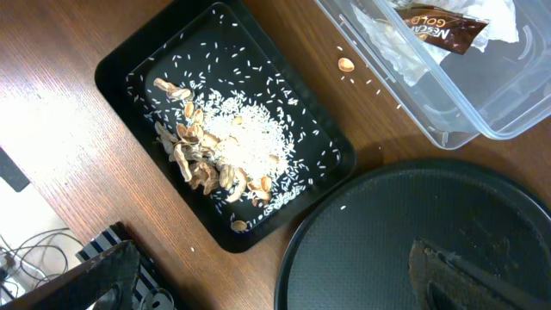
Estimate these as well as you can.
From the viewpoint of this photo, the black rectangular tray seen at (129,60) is 33.6 cm away.
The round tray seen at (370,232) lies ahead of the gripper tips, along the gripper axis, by 20.3 cm.
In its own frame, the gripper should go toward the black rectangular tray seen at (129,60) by 17.7 cm to the left and 2.8 cm up.
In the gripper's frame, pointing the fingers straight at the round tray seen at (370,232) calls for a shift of 11.9 cm to the right and 17.0 cm down.
